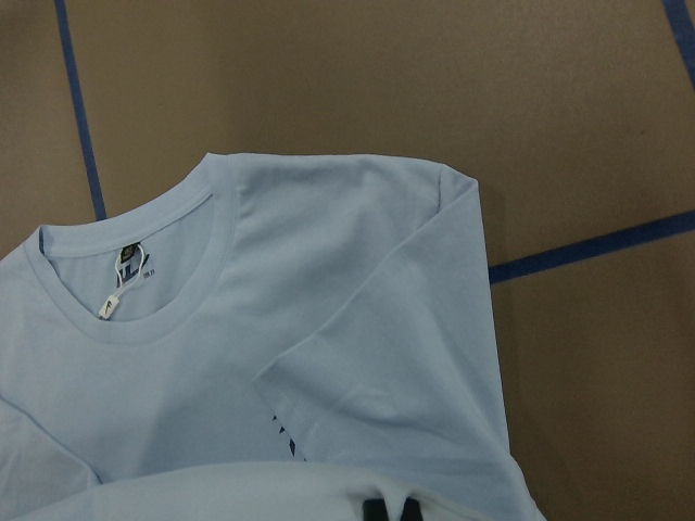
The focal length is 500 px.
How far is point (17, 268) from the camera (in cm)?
40.7
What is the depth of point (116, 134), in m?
0.386
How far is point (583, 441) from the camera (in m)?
0.271
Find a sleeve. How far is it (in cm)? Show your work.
Pixel: (392, 390)
Edges: (257, 389), (495, 342)
Size in pixels = √((495 − 257)² + (389 − 342)²) = 243 px
True size ≈ 15.5 cm
Distance from the camera = focal length × true size ÷ size in pixels = 500 × 15.5 ÷ 243 = 31.9 cm
